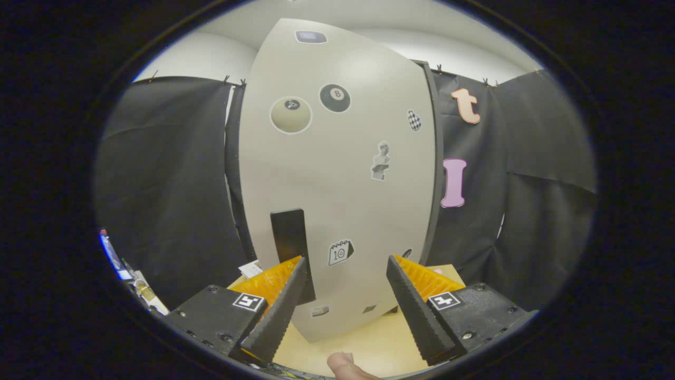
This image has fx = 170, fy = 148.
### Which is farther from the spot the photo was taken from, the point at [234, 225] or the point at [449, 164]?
the point at [234, 225]

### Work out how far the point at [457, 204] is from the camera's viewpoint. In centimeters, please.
84.6 centimetres

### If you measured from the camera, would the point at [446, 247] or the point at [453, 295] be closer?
the point at [453, 295]

